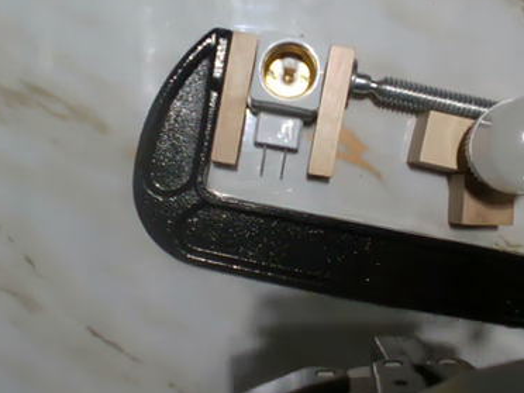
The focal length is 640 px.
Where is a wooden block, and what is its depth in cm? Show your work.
Position in the image: (242, 48)
Edges: (223, 164), (246, 32)
Size in the image = √((246 - 223)² + (164 - 32)²) = 134 px
Actual size ≈ 7.6 cm
Distance = focal length · actual size / size in the image = 640 · 7.6 / 134 = 36.3 cm
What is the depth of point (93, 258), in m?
0.386
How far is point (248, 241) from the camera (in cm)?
37.9
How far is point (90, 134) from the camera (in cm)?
38.3
